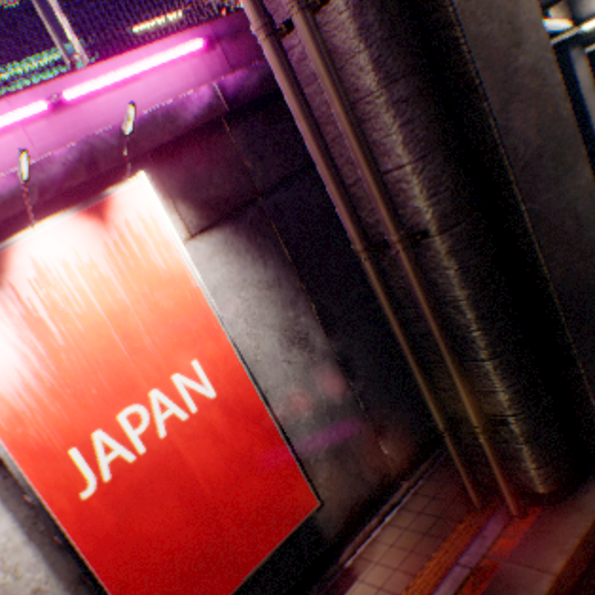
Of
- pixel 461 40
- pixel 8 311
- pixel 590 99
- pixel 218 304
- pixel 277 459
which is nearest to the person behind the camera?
pixel 8 311

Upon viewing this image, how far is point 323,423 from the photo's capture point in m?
8.32

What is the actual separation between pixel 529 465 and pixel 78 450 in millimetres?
5359

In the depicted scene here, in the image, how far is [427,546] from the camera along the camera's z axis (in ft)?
25.4

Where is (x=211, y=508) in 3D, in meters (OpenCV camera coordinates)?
(-0.96, 2.33, 6.34)

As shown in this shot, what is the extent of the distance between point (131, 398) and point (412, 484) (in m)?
4.97

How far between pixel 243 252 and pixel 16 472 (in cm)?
388

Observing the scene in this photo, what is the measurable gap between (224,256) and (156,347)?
6.11ft

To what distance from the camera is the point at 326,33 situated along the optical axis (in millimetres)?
6544

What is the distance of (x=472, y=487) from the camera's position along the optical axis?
7.89 meters

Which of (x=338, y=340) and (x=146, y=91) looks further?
(x=338, y=340)

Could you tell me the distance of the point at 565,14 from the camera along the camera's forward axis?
10620mm

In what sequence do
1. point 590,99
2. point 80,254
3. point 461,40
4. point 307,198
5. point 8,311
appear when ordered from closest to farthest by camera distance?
point 8,311, point 80,254, point 461,40, point 307,198, point 590,99

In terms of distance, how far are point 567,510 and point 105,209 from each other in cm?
635

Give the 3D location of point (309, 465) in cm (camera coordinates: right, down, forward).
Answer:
(15, 232, 809)

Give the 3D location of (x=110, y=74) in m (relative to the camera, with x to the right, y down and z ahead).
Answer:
(-2.23, -2.57, 7.37)

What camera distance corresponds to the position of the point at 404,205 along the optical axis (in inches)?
272

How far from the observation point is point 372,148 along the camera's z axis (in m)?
6.84

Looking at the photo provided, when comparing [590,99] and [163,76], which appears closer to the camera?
[163,76]

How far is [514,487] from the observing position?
752 centimetres

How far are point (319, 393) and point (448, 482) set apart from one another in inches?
94.9

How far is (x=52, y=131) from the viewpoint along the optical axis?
682 cm

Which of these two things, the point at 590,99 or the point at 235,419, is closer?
the point at 235,419
